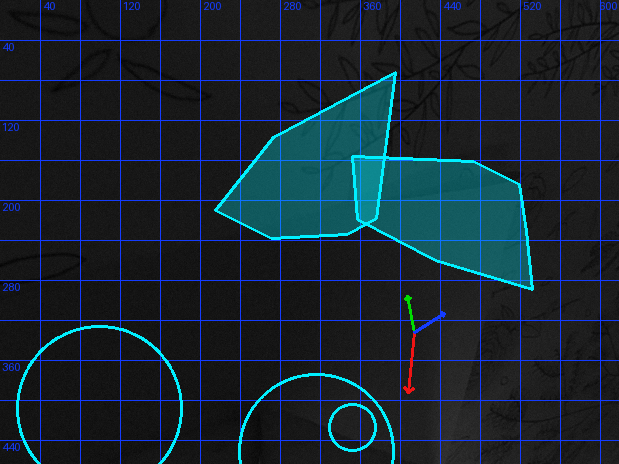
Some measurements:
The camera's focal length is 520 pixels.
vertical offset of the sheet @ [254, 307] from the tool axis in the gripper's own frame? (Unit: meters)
up by 0.029

